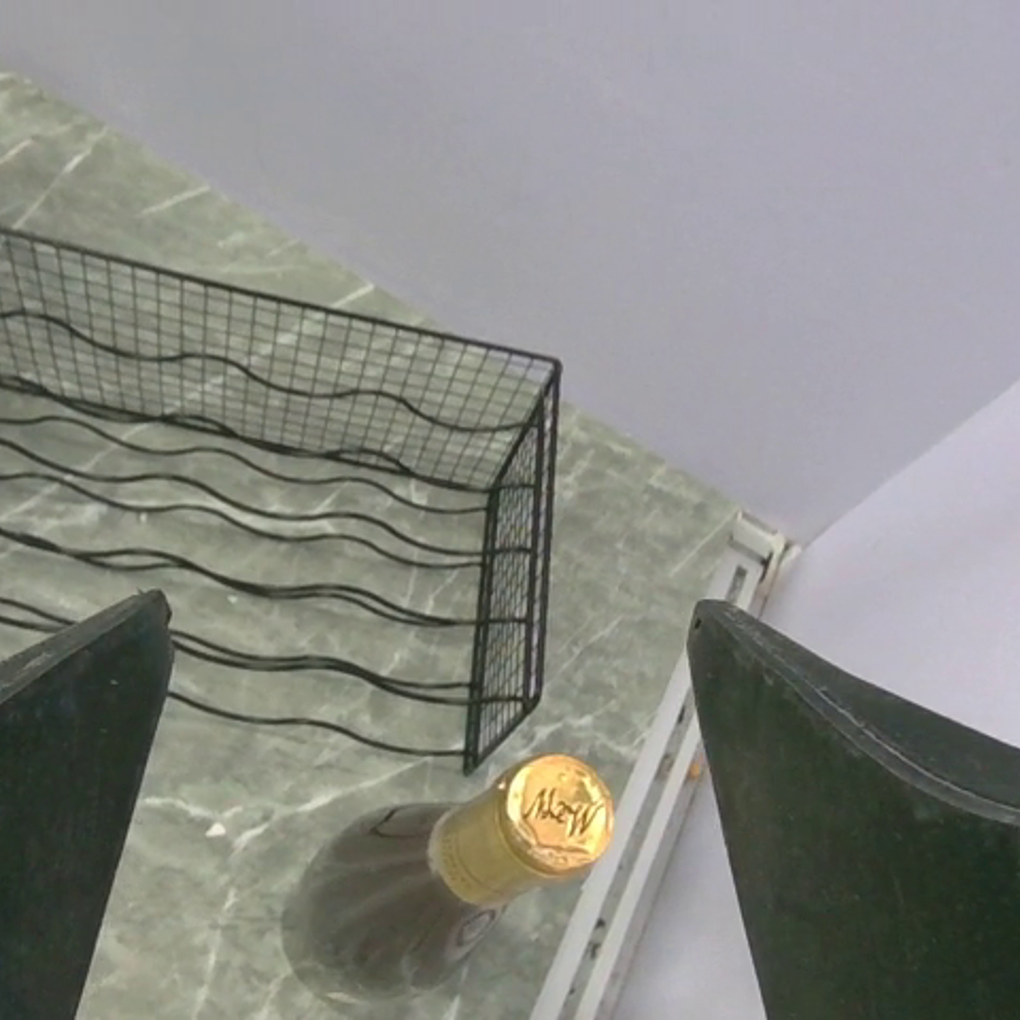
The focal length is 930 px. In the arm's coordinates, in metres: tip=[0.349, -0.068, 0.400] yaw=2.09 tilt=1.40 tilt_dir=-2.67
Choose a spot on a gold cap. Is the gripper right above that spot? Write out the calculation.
Gold cap: pixel (553, 814)
Where the gripper would land: (260, 903)
Offset right in the image ≈ 0.049 m
Offset up in the image ≈ -0.013 m, after correcting for the viewing angle (in raw pixels, the point is above the landing spot)
Image right, in the arm's axes = (cos(yaw), sin(yaw)) = (cos(2.09), sin(2.09)) = (-0.496, 0.868)
Image up, in the arm's axes = (-sin(yaw), cos(yaw)) = (-0.868, -0.496)
Move = offset right * image right + offset up * image up = 0.049 * (-0.496, 0.868) + (-0.013) * (-0.868, -0.496) = (-0.013, 0.049) m
Goal = tip + move = (0.349, -0.068) + (-0.013, 0.049) = (0.336, -0.019) m
Distance to move = sqrt((-0.013)^2 + 0.049^2) = 0.051 m
Lined up (within 0.02 m)? 0.051 >= 0.02, so no
